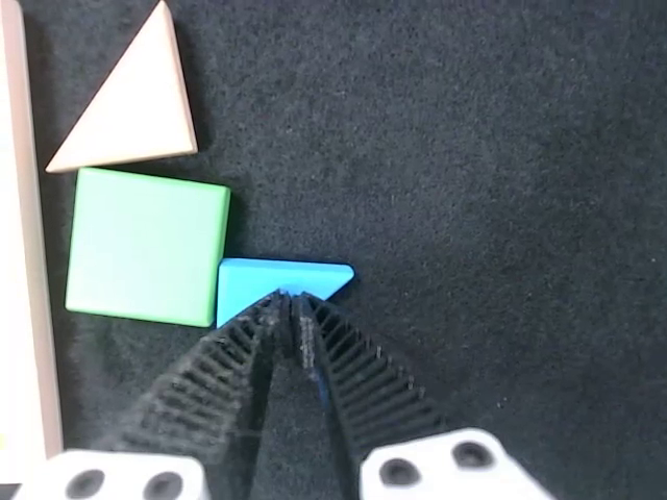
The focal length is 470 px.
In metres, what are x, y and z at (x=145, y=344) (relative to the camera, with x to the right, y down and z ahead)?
(-0.055, 0.026, 0.131)

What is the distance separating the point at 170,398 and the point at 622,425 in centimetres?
13.0

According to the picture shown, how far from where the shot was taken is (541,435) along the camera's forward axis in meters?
0.141

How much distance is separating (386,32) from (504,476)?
0.354ft

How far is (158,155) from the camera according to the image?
12.0 cm

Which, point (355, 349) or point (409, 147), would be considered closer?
point (355, 349)

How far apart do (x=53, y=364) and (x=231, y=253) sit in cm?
5.7

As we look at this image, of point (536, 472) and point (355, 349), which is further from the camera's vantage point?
point (536, 472)

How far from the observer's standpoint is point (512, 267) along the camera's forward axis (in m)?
0.134

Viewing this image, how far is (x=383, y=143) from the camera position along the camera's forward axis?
0.129 meters

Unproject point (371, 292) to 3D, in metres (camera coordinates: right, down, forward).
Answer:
(0.008, 0.012, 0.133)

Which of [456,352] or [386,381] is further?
[456,352]

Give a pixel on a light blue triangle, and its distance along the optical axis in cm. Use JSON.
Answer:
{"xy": [282, 280], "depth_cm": 12.3}

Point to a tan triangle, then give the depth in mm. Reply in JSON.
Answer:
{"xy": [137, 98], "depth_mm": 118}

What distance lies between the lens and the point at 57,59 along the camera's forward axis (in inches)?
4.81

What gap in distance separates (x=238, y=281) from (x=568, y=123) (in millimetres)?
100

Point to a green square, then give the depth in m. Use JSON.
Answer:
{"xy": [147, 244], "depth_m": 0.118}

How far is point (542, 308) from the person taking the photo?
5.37 inches

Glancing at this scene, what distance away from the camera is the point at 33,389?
0.124 meters

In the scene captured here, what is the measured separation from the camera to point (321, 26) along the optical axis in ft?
0.409
